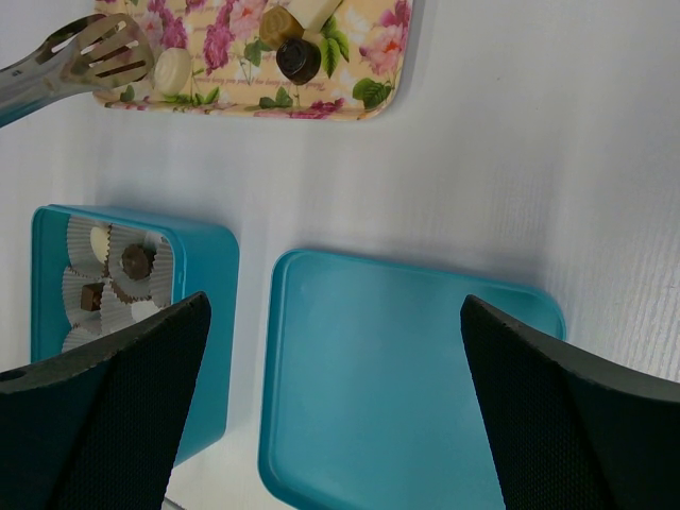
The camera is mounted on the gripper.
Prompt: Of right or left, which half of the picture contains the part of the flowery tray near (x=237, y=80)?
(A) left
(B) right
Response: A

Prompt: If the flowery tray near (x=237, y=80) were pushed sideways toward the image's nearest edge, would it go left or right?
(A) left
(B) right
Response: A

